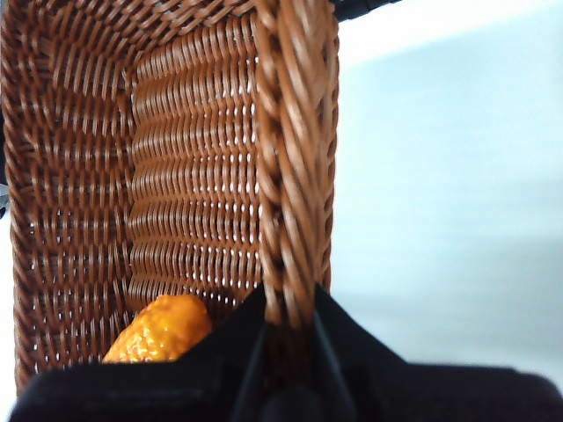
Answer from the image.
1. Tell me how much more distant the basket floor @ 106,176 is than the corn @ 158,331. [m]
0.065 m
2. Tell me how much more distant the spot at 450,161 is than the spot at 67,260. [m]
0.081 m
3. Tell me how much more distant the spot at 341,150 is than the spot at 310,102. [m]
0.269 m
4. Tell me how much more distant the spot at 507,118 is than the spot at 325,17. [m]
0.178 m
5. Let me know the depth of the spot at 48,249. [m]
0.216 m
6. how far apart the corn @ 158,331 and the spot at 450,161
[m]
0.241 m
